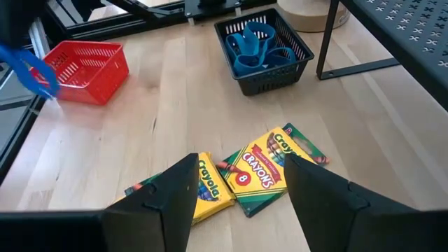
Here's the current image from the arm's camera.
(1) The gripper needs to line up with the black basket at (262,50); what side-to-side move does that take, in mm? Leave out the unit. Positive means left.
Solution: -51
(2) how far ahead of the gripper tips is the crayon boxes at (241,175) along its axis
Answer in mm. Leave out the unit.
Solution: 130
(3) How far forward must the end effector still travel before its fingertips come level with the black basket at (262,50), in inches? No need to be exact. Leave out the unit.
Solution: 11
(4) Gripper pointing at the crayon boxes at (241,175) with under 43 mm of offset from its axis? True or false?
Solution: False
